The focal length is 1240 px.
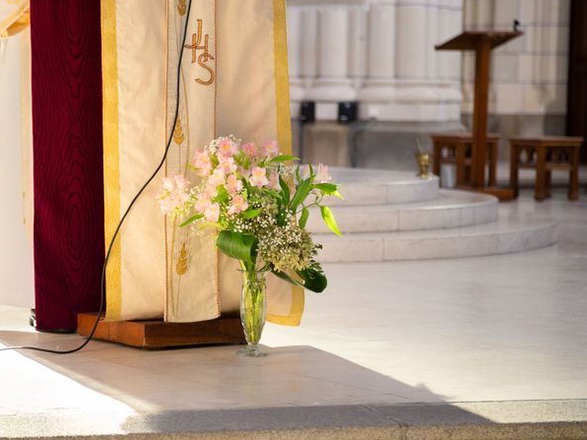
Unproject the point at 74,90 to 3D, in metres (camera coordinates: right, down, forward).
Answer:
(-0.85, -0.51, 4.83)

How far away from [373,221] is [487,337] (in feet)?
10.1

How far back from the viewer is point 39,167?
190 inches

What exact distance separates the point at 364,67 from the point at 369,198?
4879 millimetres

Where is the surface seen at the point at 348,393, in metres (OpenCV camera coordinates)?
(0.18, 0.57, 4.08)

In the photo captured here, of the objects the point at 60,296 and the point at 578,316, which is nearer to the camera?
the point at 60,296

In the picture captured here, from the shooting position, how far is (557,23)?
51.4ft

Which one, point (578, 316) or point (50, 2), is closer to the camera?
point (50, 2)

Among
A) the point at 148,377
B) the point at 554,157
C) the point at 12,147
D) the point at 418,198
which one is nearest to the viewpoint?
the point at 148,377

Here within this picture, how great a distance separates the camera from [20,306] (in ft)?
17.2

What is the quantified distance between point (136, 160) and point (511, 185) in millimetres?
7835

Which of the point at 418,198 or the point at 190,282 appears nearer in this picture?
the point at 190,282

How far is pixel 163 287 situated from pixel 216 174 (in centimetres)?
53

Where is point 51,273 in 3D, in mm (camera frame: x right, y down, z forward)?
(-954, 210, 4884)

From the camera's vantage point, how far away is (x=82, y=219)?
4.87 metres

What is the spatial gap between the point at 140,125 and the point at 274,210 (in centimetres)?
61

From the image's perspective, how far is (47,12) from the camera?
481 centimetres

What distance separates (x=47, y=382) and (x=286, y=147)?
1338 millimetres

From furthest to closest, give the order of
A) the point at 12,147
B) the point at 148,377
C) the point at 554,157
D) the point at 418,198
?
the point at 554,157
the point at 418,198
the point at 12,147
the point at 148,377

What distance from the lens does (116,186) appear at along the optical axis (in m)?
4.62

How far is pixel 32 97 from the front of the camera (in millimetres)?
4909

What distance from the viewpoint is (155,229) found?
15.3 ft

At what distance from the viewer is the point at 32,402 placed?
3866mm
